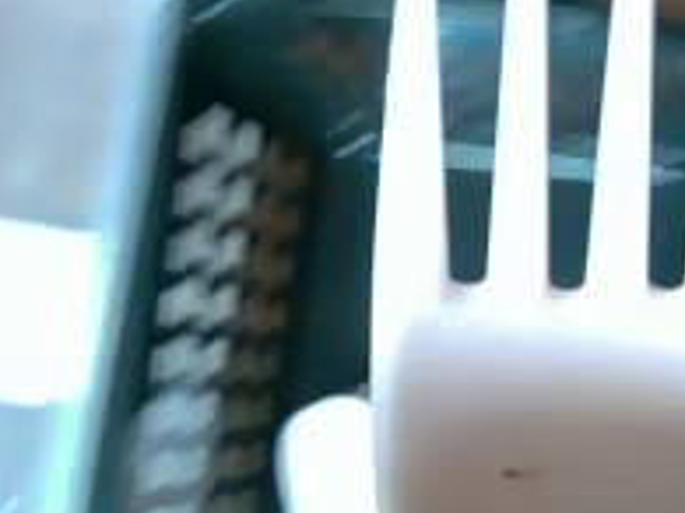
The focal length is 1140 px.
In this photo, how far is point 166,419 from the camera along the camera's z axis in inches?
10.04

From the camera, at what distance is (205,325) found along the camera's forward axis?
0.871ft

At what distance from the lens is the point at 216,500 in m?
0.280

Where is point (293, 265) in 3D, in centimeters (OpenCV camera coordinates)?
(-1.1, 0.3, 30.7)

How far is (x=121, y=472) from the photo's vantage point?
241mm

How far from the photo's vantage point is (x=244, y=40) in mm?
251

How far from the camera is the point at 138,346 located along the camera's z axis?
24.3 cm

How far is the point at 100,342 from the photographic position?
235 millimetres

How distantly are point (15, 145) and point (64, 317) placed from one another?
52 mm

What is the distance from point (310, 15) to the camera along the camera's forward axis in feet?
0.781

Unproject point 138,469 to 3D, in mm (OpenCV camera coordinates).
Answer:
(-41, 45, 247)

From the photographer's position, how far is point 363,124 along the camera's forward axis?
30.2 centimetres

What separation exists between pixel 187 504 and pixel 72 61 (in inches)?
5.61

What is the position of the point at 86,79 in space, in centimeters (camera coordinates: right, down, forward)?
(-7.0, -4.9, 34.5)
